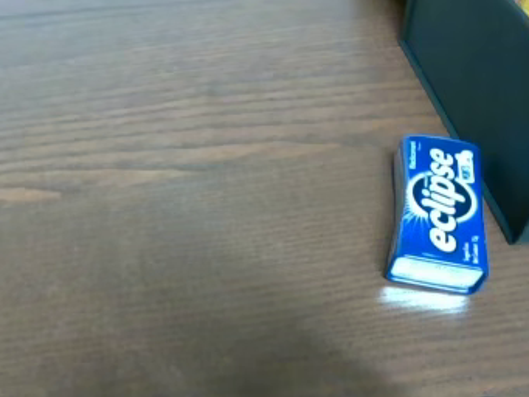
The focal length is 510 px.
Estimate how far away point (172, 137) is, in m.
0.303
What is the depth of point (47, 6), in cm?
41.7
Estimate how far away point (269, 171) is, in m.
0.279
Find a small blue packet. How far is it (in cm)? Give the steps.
Location: (438, 258)
Opposite edges: (397, 211), (482, 217)
Size in the image = √((482 − 397)² + (217 − 211)²) = 85 px
Physical size ≈ 3.7 cm
Depth = focal length × physical size ÷ size in the image = 510 × 3.7 ÷ 85 = 22.2 cm
